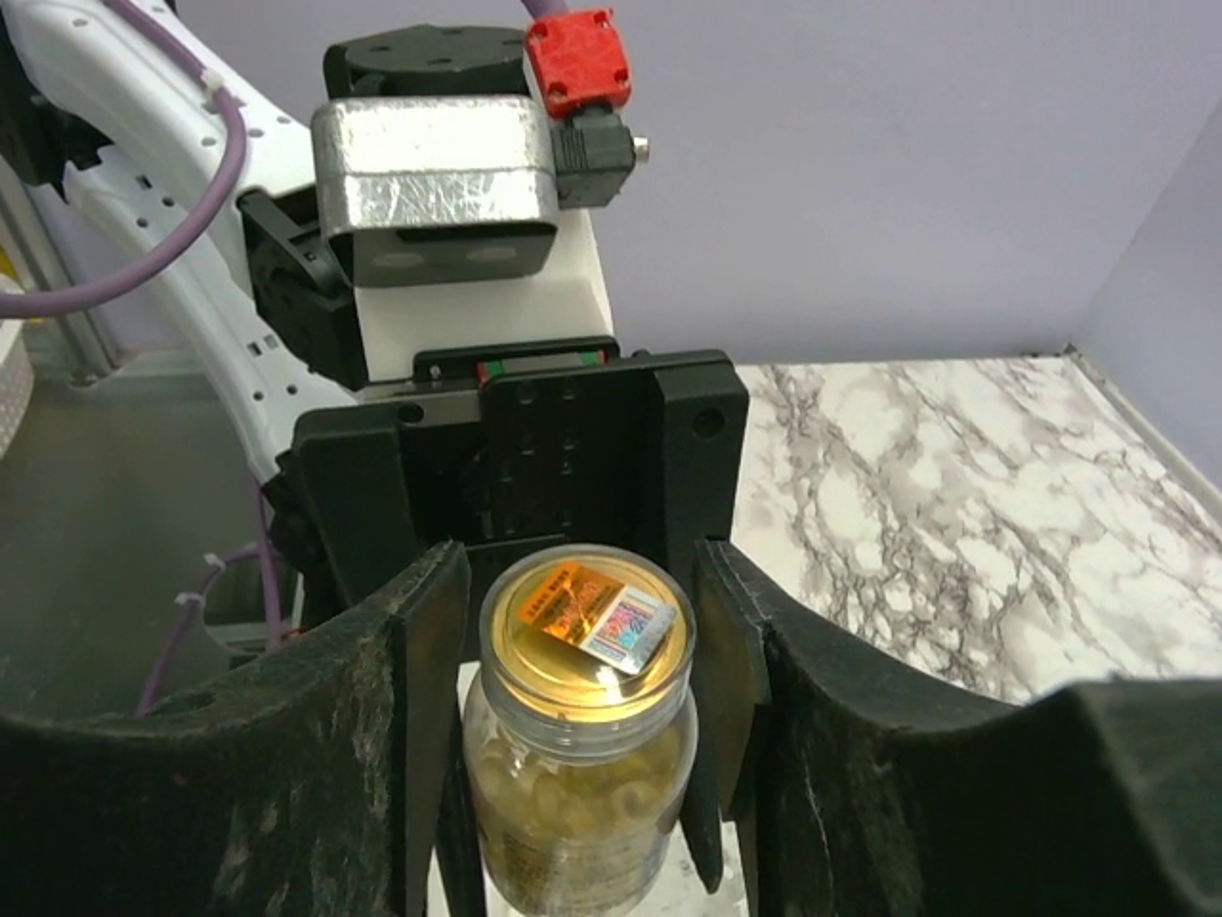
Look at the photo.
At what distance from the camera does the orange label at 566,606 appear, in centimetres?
14.2 cm

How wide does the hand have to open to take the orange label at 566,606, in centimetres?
1.3 cm

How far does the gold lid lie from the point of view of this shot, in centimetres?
13.1 cm

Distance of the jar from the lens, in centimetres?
13.3 cm

